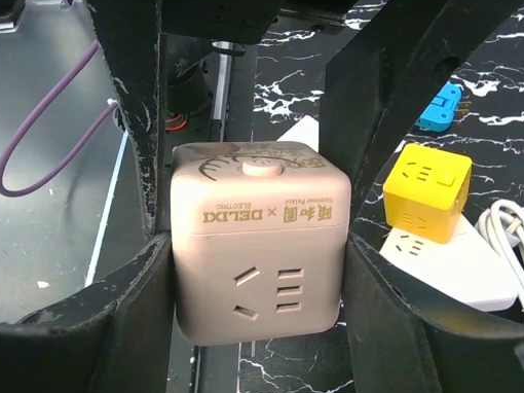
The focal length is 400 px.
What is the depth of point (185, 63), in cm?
42.4
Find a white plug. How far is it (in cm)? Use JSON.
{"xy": [463, 266], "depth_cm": 35.2}
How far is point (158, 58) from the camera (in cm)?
10.1
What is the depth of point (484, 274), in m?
0.344
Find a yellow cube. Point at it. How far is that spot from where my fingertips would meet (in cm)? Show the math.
Where the fingertips would meet: at (263, 241), depth ≈ 14.9 cm
Yellow cube: at (426, 184), depth ≈ 34.3 cm
Forward = object depth - fingertip depth = 34.3 - 14.9 = 19.4 cm
Right of the fingertips ≈ 13.7 cm
Down from the fingertips ≈ -2.3 cm
Straight-line distance = sqrt(forward^2 + right^2 + down^2) = sqrt(19.4^2 + 13.7^2 + (-2.3)^2) = 23.9 cm
